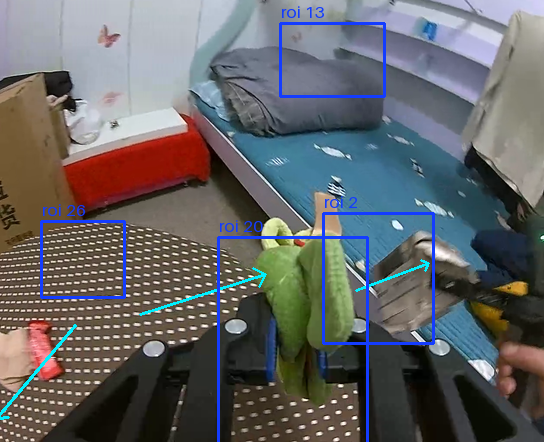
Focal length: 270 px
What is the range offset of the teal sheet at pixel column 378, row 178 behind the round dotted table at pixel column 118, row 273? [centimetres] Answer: 70.9
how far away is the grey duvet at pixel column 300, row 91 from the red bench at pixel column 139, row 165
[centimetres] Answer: 82.6
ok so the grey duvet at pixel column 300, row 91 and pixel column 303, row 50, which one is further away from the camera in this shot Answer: pixel column 303, row 50
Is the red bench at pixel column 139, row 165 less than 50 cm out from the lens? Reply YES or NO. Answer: NO
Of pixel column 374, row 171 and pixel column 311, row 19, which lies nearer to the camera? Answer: pixel column 374, row 171
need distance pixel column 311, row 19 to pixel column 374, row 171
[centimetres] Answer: 129.0
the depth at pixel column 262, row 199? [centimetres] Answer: 106.3
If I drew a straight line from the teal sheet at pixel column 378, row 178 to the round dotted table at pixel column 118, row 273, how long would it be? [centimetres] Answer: 94.9
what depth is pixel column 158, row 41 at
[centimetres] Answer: 110.2
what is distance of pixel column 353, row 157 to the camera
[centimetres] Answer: 108.0
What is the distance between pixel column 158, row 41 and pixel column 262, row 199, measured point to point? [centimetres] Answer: 104.8
